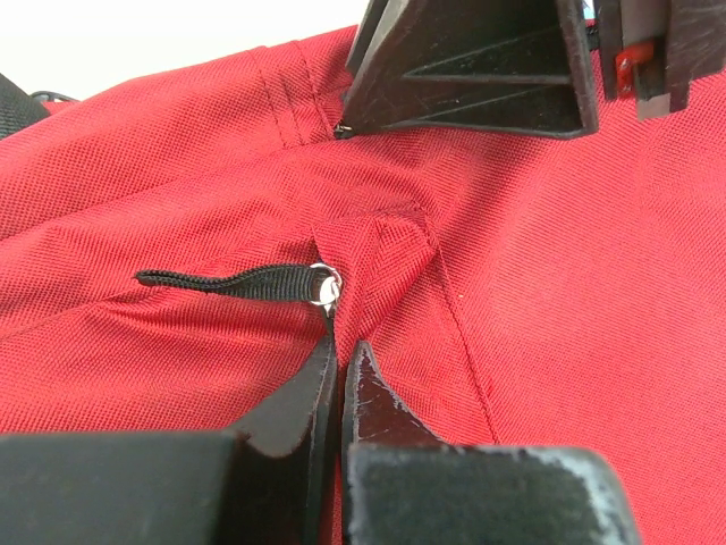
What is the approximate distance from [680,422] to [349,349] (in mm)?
131

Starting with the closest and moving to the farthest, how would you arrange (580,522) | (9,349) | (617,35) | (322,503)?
(580,522) < (322,503) < (617,35) < (9,349)

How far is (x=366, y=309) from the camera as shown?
144 mm

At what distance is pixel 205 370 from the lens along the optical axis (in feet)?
0.472

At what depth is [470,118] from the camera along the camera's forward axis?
135 mm

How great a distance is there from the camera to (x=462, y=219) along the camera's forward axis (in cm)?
16.1

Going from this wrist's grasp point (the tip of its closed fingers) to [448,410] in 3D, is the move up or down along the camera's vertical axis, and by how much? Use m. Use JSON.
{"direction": "down", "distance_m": 0.023}

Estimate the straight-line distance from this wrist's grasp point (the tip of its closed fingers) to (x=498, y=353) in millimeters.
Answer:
54

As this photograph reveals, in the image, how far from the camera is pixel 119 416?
13.5 centimetres

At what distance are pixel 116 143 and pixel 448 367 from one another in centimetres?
13.3

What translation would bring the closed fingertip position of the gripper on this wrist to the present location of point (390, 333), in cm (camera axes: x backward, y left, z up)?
(-0.7, -1.5, 0.4)

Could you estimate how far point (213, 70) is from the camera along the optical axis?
15.0 cm

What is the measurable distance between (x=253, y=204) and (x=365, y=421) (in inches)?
3.68

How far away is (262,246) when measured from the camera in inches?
5.87

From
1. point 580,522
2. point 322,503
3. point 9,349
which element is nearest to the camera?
point 580,522

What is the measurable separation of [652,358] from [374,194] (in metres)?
0.120

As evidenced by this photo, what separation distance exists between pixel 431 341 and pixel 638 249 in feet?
0.286

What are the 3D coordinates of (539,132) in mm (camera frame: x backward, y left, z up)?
(-125, -48, 41)

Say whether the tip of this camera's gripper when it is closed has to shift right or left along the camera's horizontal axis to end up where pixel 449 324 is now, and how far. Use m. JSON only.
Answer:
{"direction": "right", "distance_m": 0.036}

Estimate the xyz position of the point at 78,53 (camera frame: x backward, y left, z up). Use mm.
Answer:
(-196, 131, 100)

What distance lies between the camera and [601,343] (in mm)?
161

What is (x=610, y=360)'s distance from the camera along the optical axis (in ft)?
0.529

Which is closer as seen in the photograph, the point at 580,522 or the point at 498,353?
the point at 580,522

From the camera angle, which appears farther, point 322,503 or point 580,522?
point 322,503

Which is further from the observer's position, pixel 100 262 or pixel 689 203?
pixel 689 203

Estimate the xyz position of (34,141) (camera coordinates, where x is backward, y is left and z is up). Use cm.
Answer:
(-13.5, 10.4, 4.2)

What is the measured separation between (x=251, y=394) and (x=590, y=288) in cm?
12.6
